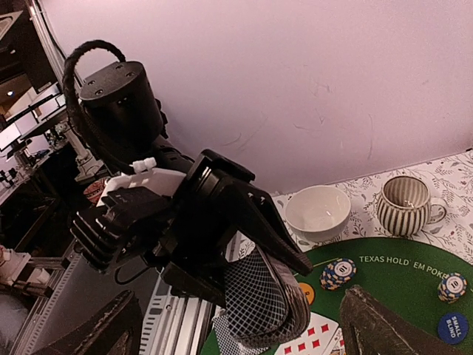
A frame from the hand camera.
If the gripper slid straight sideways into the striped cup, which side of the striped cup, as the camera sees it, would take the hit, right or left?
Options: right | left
left
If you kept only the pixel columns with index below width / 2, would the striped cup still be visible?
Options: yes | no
no
